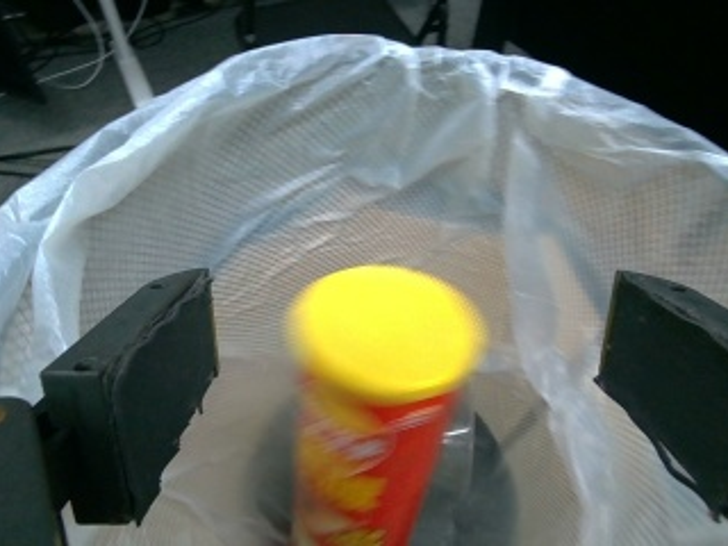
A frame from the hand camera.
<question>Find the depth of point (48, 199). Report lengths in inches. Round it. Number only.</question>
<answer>6</answer>
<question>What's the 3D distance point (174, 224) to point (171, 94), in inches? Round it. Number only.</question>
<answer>2</answer>
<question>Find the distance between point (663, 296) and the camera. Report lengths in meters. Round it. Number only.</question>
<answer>0.08</answer>
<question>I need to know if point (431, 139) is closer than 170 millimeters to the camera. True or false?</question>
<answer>False</answer>
